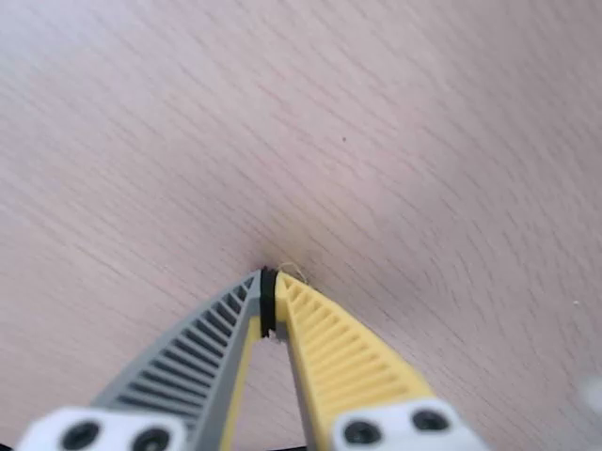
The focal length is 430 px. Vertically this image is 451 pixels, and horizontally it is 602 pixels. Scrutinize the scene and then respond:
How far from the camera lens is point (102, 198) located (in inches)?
4.14

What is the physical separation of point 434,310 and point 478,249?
24mm

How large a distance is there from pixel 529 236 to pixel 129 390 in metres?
0.104

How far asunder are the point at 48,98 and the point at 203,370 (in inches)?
2.59

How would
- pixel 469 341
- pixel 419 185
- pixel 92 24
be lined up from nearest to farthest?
pixel 92 24 → pixel 419 185 → pixel 469 341

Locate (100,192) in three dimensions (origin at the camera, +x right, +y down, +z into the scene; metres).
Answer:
(-0.046, -0.007, 0.104)

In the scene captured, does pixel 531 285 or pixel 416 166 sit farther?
pixel 531 285

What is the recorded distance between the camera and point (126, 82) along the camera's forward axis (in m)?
0.090

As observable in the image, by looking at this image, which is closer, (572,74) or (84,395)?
(572,74)

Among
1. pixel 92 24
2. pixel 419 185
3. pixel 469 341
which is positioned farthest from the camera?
pixel 469 341

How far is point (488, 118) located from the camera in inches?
3.81

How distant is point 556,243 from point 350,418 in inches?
3.20

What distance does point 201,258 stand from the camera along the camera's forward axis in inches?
4.58

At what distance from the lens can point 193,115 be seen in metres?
0.094

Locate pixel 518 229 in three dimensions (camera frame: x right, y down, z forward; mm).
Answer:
(61, 2, 114)

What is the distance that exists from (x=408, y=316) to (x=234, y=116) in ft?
0.263

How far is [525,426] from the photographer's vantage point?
0.167 meters

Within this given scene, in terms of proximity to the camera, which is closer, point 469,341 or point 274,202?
point 274,202

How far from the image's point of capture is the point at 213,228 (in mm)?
111

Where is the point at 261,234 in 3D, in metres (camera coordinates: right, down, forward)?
(-0.008, 0.004, 0.112)

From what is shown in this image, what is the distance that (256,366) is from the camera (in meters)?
0.142

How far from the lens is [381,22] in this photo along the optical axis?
8.5cm
